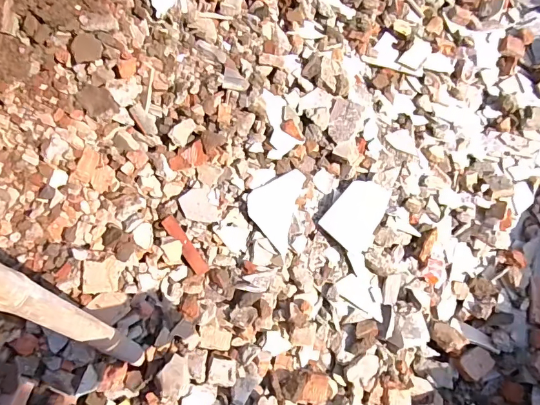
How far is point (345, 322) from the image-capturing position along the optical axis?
1403mm

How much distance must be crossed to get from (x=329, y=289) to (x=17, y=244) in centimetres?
96.0

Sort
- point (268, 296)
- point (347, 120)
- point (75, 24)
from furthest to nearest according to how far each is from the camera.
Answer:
point (347, 120), point (268, 296), point (75, 24)

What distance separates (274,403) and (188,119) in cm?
93.6

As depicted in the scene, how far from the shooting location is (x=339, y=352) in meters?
1.395

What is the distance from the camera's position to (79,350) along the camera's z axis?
118.0 cm

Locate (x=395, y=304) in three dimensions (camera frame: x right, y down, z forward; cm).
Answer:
(45.8, 37.3, 151.1)

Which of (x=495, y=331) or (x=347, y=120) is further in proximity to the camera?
(x=495, y=331)

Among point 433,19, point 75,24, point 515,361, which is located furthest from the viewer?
point 433,19

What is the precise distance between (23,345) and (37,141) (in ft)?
1.891

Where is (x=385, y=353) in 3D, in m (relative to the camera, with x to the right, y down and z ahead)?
(0.423, 0.553, 1.518)

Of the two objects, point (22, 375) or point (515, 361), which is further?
point (515, 361)

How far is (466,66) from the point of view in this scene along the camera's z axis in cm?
192.3

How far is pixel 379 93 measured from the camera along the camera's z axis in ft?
5.548

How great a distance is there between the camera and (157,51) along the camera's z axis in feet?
3.944

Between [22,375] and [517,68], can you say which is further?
[517,68]

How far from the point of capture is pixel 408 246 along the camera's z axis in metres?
1.586

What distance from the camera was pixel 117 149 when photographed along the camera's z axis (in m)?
1.159

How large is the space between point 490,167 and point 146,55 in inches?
59.25

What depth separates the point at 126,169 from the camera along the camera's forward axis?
3.812 ft

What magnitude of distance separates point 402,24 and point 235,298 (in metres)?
1.413

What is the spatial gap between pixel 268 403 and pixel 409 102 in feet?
4.254

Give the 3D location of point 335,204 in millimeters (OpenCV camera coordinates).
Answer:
(223, 8, 1402)
